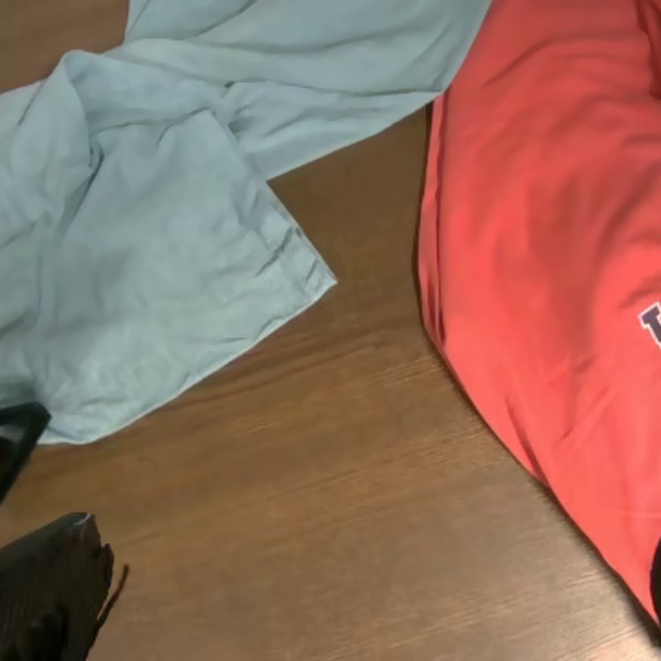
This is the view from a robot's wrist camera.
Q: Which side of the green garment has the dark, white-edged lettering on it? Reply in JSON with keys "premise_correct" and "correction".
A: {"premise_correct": false, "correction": "The garment with the dark, white-edged lettering is red, not green."}
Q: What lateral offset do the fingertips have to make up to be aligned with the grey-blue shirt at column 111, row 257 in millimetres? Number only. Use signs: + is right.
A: -189
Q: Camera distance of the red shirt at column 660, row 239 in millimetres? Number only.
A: 388
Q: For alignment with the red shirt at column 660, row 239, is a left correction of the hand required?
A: No.
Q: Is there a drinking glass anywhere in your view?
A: No, there is no drinking glass in view.
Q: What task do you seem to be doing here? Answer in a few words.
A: Handling or folding clothes
